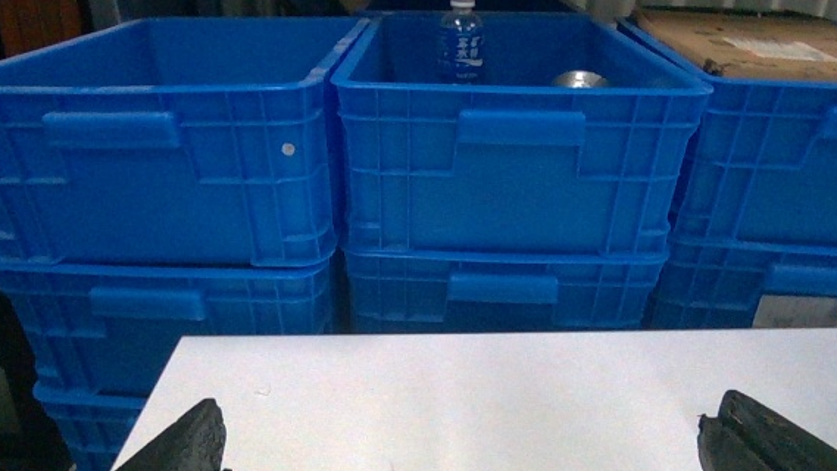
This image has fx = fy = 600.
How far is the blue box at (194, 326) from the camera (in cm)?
57.1
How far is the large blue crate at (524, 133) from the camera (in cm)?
50.9
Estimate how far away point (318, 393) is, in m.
0.474
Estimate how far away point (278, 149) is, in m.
0.474
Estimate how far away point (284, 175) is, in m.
0.486
